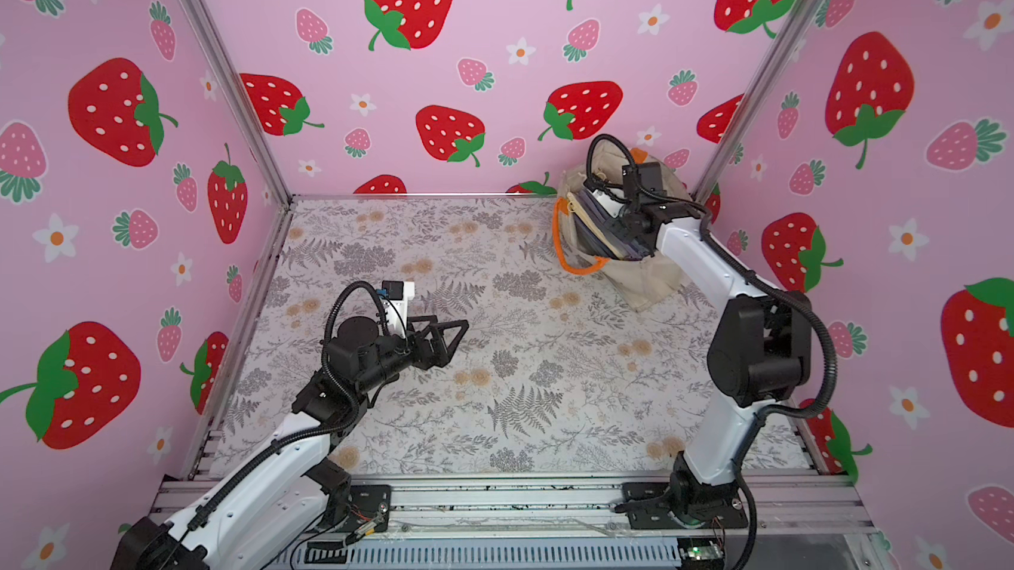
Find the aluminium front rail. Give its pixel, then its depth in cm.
(789, 524), 74.5 cm
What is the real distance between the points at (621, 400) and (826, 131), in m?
0.647
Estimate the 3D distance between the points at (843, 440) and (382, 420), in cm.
85.2
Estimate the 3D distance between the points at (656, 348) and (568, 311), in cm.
20.2
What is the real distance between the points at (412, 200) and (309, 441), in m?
0.785
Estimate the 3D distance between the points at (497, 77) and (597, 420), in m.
0.768
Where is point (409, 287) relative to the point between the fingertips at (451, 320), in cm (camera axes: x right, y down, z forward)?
-6.5, -6.5, -5.9
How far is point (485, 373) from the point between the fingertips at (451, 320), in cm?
21.0
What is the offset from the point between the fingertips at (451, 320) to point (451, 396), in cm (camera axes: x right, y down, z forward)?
-0.5, 17.6, 11.4
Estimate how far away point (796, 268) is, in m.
0.903
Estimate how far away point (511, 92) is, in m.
1.027
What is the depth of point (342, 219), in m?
1.193
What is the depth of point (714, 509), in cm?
69.1
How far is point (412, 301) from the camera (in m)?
1.027
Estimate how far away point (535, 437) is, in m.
0.838
